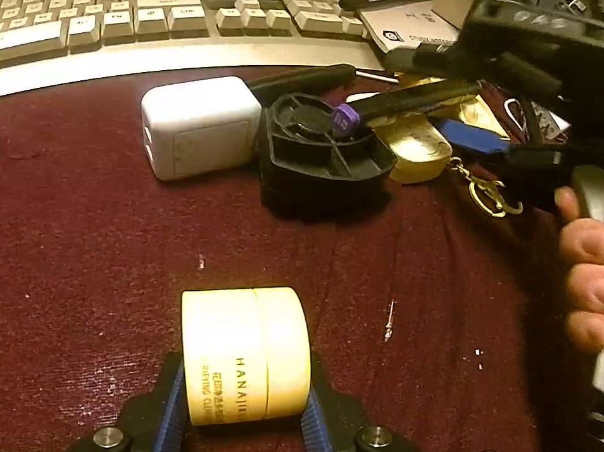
Can you estimate how wide the jar actually is (millimetres)? Roughly is fine.
35 millimetres
